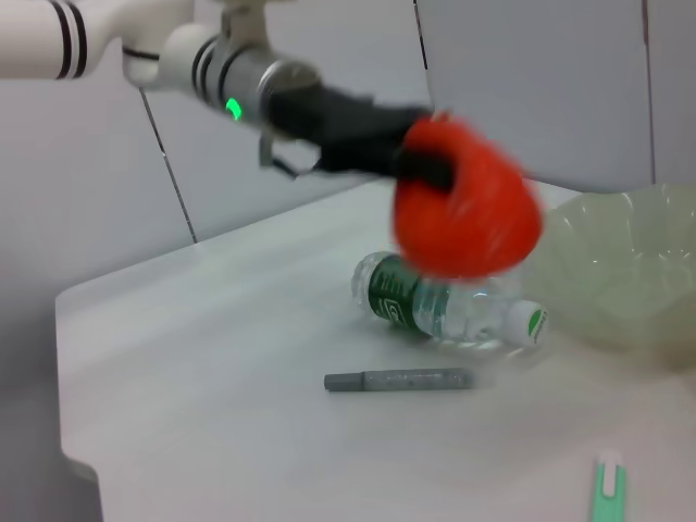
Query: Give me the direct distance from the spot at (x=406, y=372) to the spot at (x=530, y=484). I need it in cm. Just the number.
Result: 13.9
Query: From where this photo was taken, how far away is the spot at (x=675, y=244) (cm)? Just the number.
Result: 58.3
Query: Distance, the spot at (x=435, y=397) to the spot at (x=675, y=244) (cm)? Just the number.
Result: 27.0
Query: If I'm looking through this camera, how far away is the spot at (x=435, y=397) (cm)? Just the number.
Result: 48.0
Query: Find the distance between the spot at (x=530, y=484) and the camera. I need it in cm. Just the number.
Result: 38.4
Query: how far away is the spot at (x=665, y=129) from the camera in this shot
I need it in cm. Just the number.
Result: 65.1
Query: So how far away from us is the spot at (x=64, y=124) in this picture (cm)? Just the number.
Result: 82.5
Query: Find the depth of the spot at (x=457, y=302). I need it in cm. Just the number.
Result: 50.6
